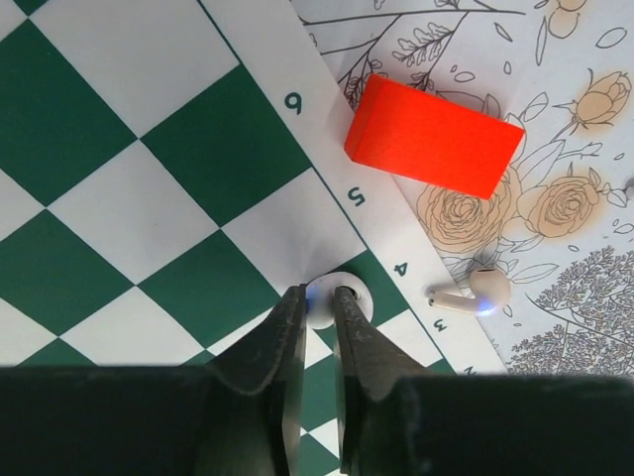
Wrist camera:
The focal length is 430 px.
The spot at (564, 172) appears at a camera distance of 15.3 centimetres.
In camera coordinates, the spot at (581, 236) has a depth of 16.9 centimetres.
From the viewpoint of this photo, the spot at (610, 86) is 13.9 centimetres away.
